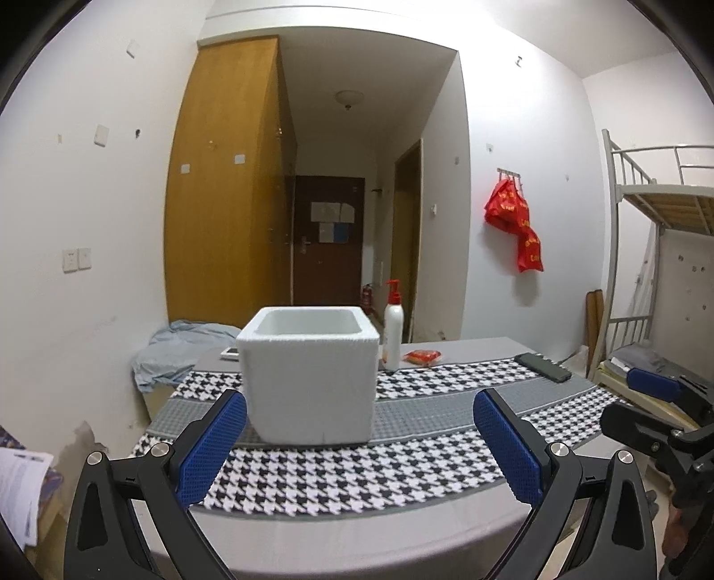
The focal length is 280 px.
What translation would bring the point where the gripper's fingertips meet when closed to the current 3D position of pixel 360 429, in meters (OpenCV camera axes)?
(0.003, 0.130, 0.223)

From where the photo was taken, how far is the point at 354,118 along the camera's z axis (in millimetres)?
2707

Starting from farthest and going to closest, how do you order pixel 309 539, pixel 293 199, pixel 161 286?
pixel 293 199 → pixel 161 286 → pixel 309 539

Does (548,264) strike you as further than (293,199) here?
No

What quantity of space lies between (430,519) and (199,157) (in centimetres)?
184.7

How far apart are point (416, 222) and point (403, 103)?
133.2 centimetres

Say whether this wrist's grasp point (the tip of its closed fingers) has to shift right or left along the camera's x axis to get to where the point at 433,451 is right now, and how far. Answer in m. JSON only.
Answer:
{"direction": "right", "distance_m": 0.106}

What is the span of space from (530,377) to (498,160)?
4.962ft

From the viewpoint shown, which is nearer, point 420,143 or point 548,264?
point 548,264

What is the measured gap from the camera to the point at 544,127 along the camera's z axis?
1400 mm

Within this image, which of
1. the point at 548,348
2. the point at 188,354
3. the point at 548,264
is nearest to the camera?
the point at 188,354

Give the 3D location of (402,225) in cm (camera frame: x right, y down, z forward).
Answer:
(49.2, -95.7, 297.0)

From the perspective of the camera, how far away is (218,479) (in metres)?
0.262

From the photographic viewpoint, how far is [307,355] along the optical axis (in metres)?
0.318

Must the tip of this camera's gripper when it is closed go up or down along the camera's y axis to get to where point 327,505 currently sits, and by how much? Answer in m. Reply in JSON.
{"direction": "down", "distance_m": 0.183}

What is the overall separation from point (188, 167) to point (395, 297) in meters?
1.531

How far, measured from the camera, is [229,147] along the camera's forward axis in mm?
1272

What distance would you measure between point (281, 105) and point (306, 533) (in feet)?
8.569

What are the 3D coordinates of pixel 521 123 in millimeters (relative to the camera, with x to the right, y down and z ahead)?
(1173, -1346, 1376)

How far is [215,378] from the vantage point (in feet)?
1.699

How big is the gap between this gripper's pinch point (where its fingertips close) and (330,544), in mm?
208

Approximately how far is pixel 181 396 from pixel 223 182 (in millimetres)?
1344

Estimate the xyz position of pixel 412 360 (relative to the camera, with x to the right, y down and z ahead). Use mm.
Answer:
(129, 120, 648)

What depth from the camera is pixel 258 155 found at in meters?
1.372

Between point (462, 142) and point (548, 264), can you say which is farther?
point (548, 264)

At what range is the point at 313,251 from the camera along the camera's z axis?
13.078 feet

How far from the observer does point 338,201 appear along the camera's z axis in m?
3.866
